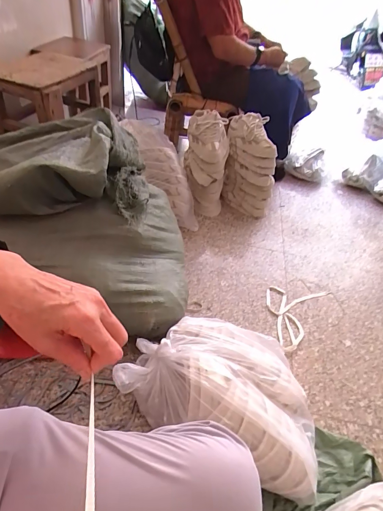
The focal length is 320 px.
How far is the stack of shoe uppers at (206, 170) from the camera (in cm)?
125.7
